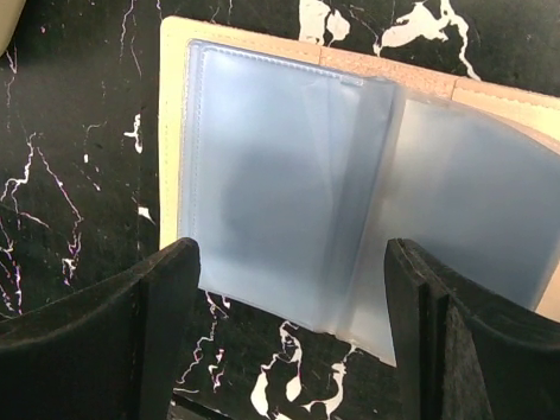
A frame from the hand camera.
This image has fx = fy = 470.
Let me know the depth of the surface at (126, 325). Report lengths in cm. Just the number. 9.0
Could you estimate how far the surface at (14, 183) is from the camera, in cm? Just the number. 22.9
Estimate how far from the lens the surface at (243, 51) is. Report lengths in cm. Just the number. 14.6
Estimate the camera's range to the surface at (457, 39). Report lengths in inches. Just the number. 5.1
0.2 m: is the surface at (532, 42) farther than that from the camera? No
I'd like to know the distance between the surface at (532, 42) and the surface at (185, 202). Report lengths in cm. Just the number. 12.7
